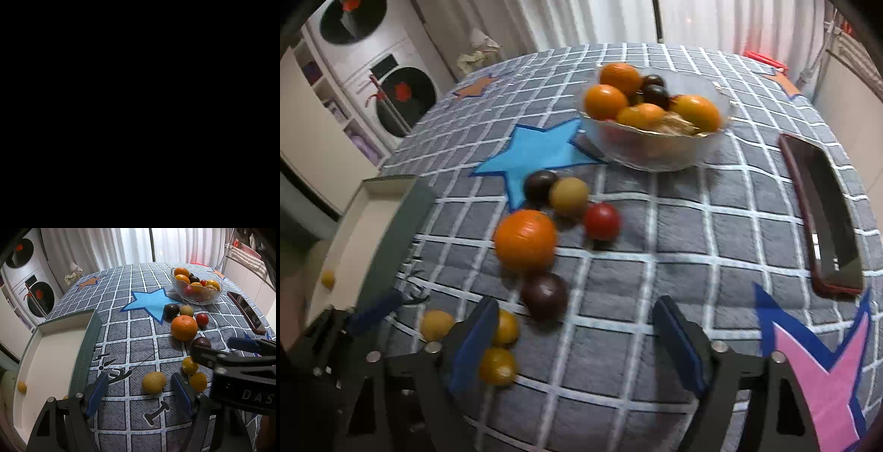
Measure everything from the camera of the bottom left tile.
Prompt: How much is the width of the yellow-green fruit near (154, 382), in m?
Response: 0.027 metres

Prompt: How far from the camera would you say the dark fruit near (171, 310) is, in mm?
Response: 163 millimetres

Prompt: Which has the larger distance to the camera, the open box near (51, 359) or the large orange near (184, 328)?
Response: The open box

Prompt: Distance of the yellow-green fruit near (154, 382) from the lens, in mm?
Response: 103 millimetres

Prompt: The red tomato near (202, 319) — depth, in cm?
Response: 14.7 centimetres

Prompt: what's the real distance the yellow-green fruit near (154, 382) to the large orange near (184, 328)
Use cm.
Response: 7.7 centimetres

